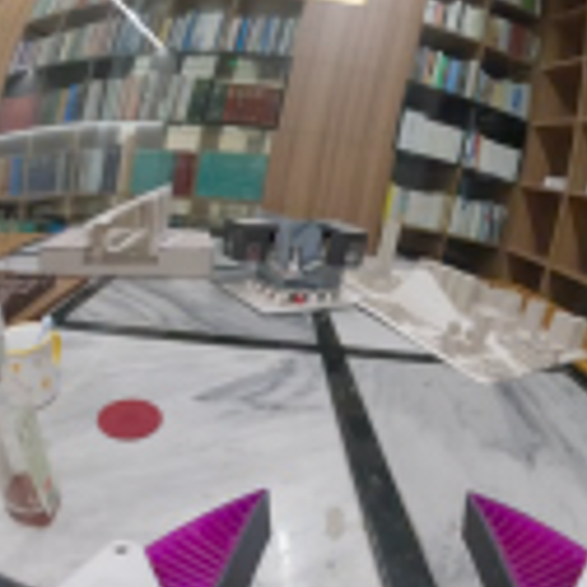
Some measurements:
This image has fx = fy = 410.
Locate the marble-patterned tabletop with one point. (x=407, y=407)
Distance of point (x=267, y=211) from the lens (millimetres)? 2500
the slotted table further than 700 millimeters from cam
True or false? Slotted table not found.
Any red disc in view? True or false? True.
